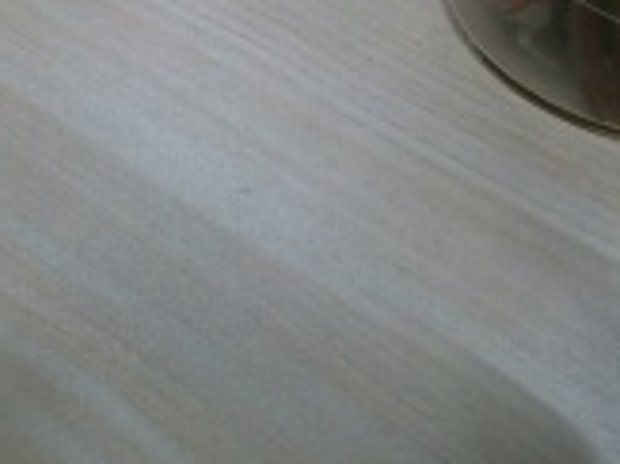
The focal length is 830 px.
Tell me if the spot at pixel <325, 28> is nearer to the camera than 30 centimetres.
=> Yes.
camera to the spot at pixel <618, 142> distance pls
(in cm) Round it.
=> Approximately 14 centimetres.
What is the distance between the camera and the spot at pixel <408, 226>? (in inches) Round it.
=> It's 5 inches away.
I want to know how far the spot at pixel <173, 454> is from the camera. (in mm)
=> The camera is 106 millimetres from the spot at pixel <173, 454>.
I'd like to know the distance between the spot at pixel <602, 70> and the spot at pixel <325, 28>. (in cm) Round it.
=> Best guess: 4 centimetres.
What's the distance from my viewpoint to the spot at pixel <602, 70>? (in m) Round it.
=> Depth: 0.13 metres.
